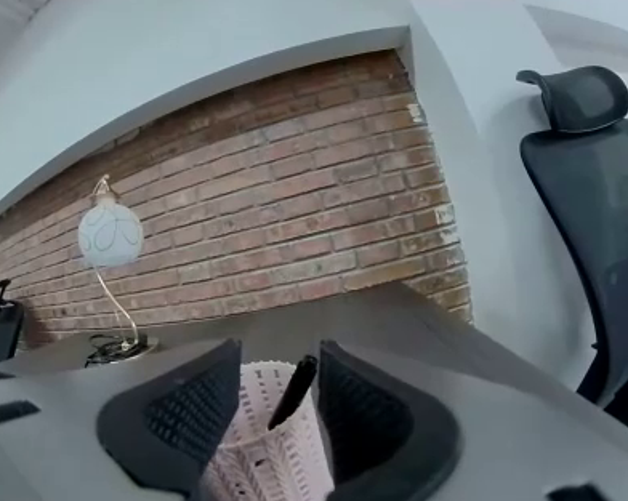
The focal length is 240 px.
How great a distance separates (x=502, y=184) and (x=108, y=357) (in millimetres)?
913

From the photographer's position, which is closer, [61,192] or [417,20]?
[417,20]

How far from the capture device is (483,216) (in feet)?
1.718

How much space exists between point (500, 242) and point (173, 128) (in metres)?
0.986

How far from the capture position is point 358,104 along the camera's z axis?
0.640m

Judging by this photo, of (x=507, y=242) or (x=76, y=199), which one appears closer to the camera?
(x=507, y=242)

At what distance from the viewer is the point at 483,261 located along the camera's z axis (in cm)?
56.8

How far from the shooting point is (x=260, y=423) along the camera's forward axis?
0.572 ft

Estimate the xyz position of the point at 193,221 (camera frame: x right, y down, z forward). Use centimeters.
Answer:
(-37.1, -8.5, 68.1)

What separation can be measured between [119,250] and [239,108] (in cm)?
55.2

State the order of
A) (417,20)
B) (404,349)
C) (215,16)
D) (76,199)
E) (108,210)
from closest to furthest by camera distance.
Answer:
(404,349) → (108,210) → (417,20) → (215,16) → (76,199)

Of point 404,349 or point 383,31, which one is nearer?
point 404,349

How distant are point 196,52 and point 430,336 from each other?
0.871 meters

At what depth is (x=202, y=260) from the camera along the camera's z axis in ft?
2.251

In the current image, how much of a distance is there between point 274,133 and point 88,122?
645 mm

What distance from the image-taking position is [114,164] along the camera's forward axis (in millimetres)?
679

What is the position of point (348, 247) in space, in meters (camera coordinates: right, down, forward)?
(0.095, -0.008, 0.666)

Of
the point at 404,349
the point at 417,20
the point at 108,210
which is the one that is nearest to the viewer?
the point at 404,349

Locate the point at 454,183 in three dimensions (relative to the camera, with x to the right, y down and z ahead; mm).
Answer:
(386, -175, 606)

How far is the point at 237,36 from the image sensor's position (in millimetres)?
499

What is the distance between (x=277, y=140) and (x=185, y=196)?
1.117 feet

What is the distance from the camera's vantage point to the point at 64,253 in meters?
0.711

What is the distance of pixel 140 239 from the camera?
1.360 feet
